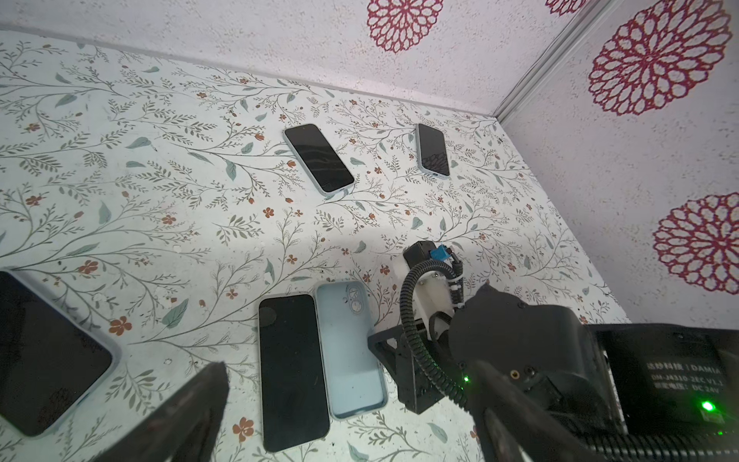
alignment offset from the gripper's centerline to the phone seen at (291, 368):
6.1 centimeters left, 18.0 centimeters down
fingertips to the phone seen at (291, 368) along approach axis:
13.9 centimeters
